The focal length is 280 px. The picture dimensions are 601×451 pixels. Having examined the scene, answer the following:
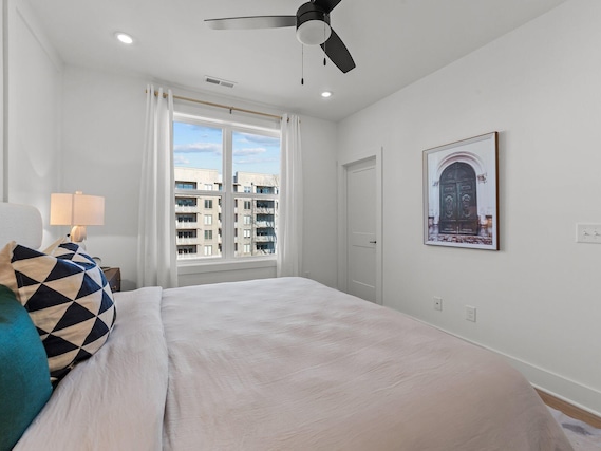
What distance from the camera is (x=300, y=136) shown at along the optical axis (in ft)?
12.4

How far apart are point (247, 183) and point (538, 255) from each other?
2.97 m

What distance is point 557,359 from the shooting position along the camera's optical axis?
79.0 inches

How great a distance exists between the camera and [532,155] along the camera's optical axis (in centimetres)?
213

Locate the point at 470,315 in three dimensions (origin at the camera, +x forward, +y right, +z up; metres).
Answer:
(2.54, 1.50, -0.80)

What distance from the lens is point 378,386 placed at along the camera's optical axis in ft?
2.92

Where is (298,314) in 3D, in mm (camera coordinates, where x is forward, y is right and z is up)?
(1557, -15, -489)

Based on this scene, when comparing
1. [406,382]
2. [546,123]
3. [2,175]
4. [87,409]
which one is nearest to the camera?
[87,409]

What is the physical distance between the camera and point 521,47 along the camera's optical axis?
7.13 ft

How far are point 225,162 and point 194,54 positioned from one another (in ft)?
4.04

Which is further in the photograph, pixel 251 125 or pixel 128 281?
pixel 251 125

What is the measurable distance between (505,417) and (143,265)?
9.80 ft

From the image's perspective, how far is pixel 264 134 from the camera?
3.72 meters

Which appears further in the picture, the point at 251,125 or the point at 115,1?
the point at 251,125

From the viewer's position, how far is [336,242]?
4.18 metres

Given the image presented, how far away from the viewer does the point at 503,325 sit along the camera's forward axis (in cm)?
231

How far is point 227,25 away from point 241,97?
5.66 ft

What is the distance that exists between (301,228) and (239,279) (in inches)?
40.7

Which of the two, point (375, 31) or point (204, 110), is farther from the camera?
point (204, 110)

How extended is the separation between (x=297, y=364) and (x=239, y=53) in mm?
2579

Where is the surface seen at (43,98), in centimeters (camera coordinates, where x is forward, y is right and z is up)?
(226, -211, 104)

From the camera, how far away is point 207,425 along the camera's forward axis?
70 centimetres

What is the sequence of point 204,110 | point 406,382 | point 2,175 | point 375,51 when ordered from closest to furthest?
point 406,382, point 2,175, point 375,51, point 204,110
